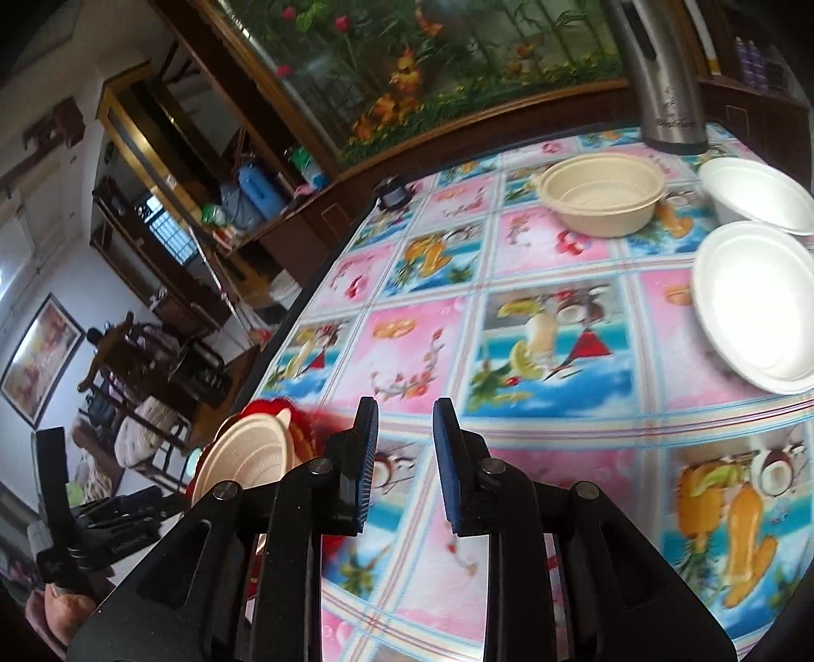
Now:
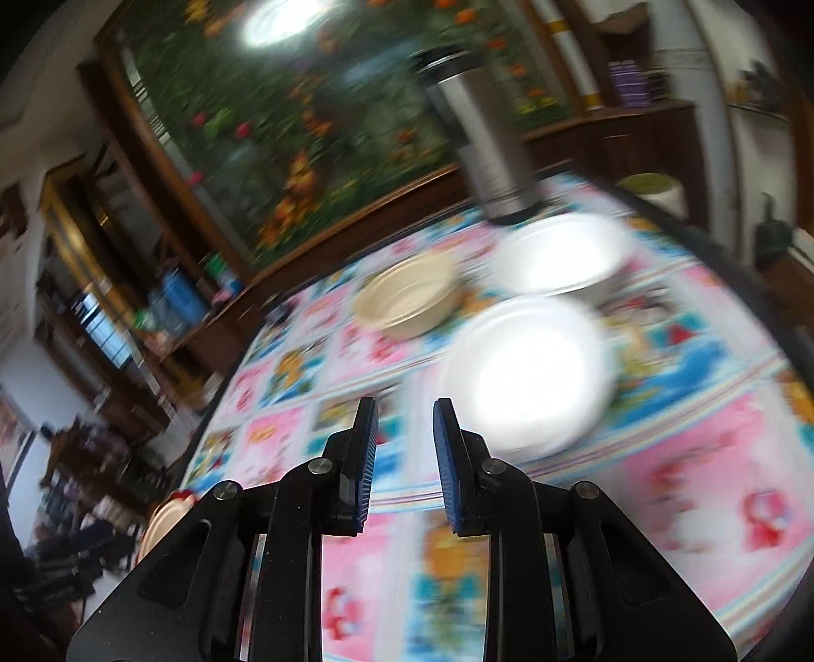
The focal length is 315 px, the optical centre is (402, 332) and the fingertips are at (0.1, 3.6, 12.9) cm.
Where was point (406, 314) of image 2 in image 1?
[612, 208]
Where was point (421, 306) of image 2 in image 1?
[632, 204]
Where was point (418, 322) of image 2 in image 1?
[621, 221]
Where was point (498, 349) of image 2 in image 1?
[738, 269]
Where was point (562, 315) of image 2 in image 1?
[799, 256]
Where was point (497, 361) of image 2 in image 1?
[737, 282]
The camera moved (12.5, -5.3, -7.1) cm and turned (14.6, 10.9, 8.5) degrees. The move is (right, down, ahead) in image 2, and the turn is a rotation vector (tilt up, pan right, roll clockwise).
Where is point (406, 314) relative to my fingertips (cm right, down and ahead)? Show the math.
Match in image 1: (612, 208)
Lens distortion: too large to triangulate
Depth ~ 32.0 cm
Right of the camera = (x - centre x) * depth / focal length = (406 - 402) * 32.0 / 315 = 0.4 cm
Down from the camera = (y - centre y) * depth / focal length = (314 - 332) * 32.0 / 315 = -1.8 cm
Offset = (right, down, depth) - fingertips = (0.4, -1.8, 32.0) - (0.1, 3.6, 12.9) = (0.3, -5.4, 19.1) cm
Between the fingers? no
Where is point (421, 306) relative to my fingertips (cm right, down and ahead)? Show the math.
Match in image 1: (632, 204)
Lens distortion: too large to triangulate
Depth ~ 31.8 cm
Right of the camera = (x - centre x) * depth / focal length = (421 - 402) * 31.8 / 315 = 1.9 cm
Down from the camera = (y - centre y) * depth / focal length = (306 - 332) * 31.8 / 315 = -2.6 cm
Offset = (right, down, depth) - fingertips = (1.9, -2.6, 31.8) - (0.1, 3.6, 12.9) = (1.8, -6.2, 18.9) cm
Between the fingers? no
